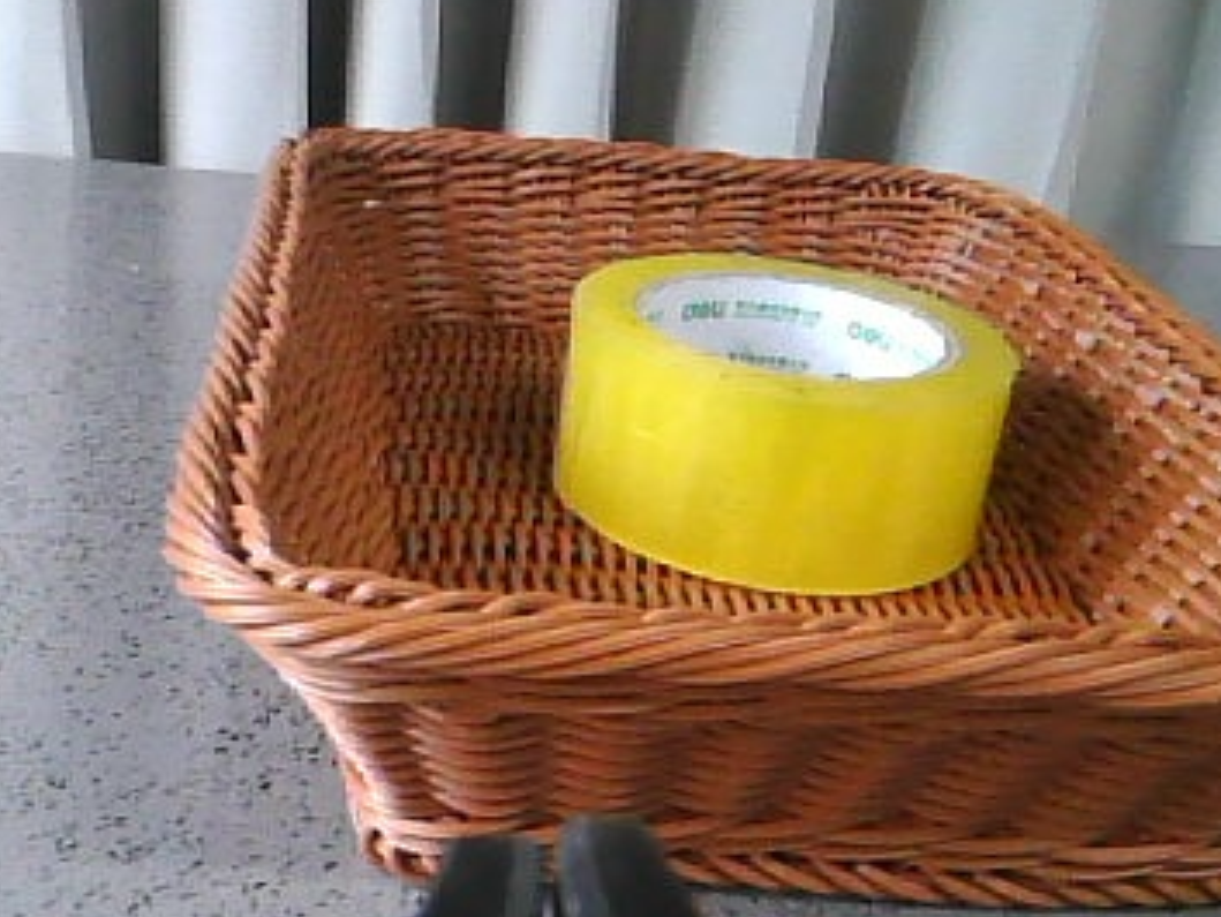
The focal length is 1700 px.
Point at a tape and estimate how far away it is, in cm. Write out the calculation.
Pixel: (776, 423)
Edges: (564, 394), (995, 456)
Size in the image = √((995 − 564)² + (456 − 394)²) = 435 px
Physical size ≈ 10.7 cm
Distance from the camera = focal length × physical size / size in the image = 1700 × 10.7 / 435 = 41.8 cm
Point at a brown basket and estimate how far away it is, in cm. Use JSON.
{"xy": [990, 752], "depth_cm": 29.2}
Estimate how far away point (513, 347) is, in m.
0.556
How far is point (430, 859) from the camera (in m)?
0.312
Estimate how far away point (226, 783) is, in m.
0.338
